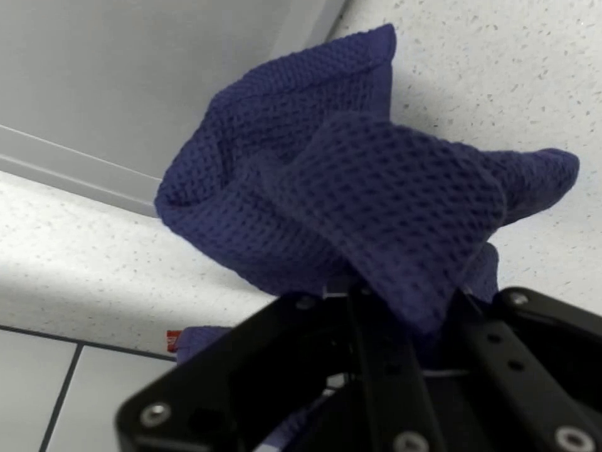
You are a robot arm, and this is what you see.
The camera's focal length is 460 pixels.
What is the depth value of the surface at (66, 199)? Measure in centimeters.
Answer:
I'd say 30 centimeters.
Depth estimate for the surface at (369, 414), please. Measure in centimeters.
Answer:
8 centimeters or so.
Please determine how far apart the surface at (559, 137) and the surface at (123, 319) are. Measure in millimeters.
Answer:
Approximately 353 millimeters.
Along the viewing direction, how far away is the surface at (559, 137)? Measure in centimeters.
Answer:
About 29 centimeters from the camera.
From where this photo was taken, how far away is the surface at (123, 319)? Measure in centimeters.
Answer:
I'd say 38 centimeters.
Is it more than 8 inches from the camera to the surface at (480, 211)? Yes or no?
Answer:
No
